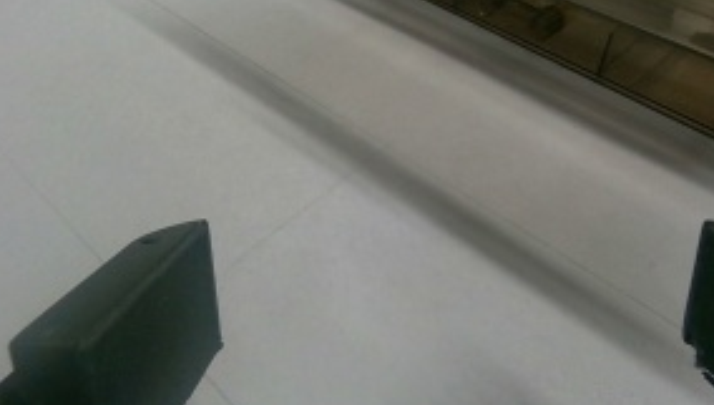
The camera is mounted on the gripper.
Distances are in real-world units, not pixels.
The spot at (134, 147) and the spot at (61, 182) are 2.6 centimetres apart.
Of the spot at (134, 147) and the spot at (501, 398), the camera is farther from the spot at (134, 147).
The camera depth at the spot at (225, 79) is 22.7 centimetres.
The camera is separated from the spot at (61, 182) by 19.5 centimetres.
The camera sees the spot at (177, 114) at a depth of 21.5 centimetres.
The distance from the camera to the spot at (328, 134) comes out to 20.1 centimetres.
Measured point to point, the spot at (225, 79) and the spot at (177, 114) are 2.5 centimetres apart.
